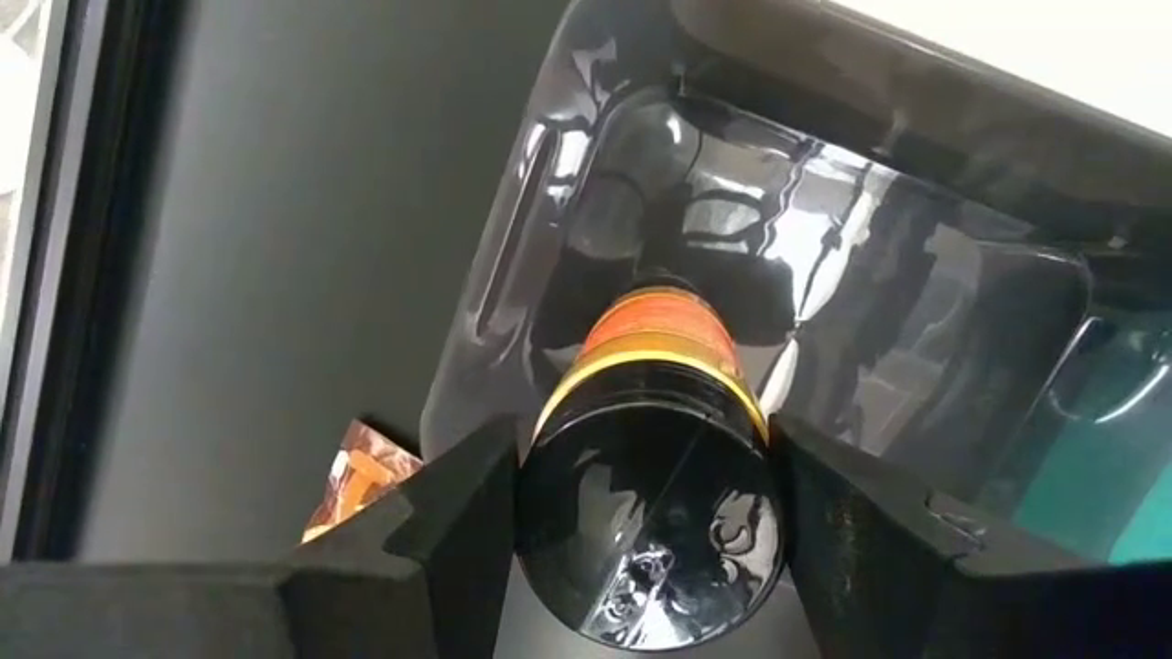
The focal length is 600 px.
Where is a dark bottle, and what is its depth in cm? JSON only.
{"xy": [649, 506], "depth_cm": 9.0}
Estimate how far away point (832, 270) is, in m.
0.208
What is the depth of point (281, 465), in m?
0.243
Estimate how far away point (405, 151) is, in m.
0.213
